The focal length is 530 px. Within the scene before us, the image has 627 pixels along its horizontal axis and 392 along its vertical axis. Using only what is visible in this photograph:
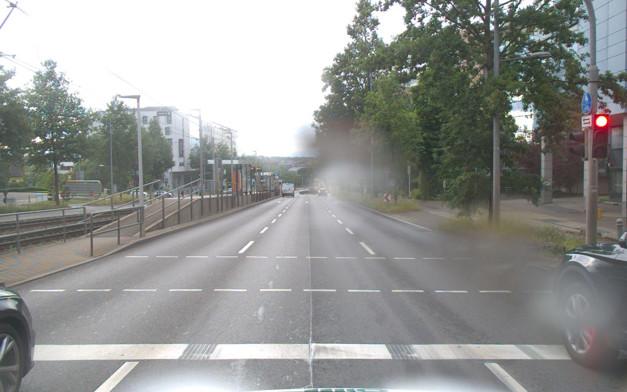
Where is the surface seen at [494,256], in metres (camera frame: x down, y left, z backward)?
(1.46, -4.23, -12.65)

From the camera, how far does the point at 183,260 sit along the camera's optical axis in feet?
38.6

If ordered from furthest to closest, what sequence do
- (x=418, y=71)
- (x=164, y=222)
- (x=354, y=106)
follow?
(x=354, y=106) → (x=164, y=222) → (x=418, y=71)

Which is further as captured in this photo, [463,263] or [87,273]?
[463,263]

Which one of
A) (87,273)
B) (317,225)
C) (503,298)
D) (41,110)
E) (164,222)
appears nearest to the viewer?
(503,298)

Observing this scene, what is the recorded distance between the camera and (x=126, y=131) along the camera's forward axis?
76521mm

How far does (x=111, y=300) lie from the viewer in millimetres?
7474

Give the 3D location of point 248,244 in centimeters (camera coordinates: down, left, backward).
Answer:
(139, 200, -1500)

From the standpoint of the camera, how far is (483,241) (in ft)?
49.9

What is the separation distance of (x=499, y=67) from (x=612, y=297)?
12.3 m

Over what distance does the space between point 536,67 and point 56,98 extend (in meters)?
48.0

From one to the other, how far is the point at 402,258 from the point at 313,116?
37613 mm

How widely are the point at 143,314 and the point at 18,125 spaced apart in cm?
4250

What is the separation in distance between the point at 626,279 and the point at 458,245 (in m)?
11.2

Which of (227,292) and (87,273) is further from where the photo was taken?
(87,273)

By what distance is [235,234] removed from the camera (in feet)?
60.8

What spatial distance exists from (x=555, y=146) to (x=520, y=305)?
10.3 m

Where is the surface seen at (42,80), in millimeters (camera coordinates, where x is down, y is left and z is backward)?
(-10789, 27838, -53102)

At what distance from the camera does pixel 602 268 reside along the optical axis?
4568 millimetres

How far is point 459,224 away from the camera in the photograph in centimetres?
2045

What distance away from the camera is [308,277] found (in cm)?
945

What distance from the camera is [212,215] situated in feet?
93.7

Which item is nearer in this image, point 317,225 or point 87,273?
point 87,273
